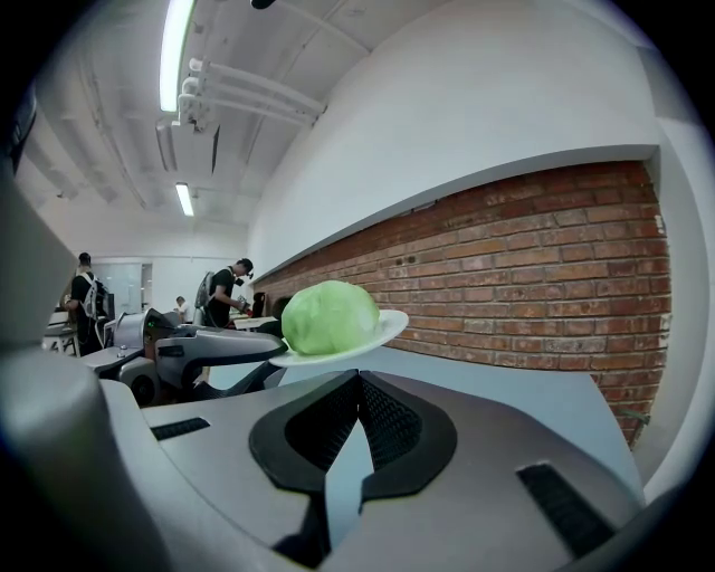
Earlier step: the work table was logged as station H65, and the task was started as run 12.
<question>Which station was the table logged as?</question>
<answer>The table was logged as station H65.</answer>
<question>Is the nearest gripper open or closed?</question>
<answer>Closed, with its fingertips together.</answer>
<question>camera distance: point (310,239) less than point (285,289)?</question>
<answer>yes</answer>
<question>Report the depth value at point (432,232). In inches, please. Digits only.</question>
<answer>26.4</answer>
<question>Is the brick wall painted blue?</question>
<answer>No, it's reddish-brown.</answer>
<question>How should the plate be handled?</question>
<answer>Keep it level so nothing rolls off.</answer>
<question>Is the cabbage at (327,316) set back farther from the camera than point (505,200)?</question>
<answer>no</answer>
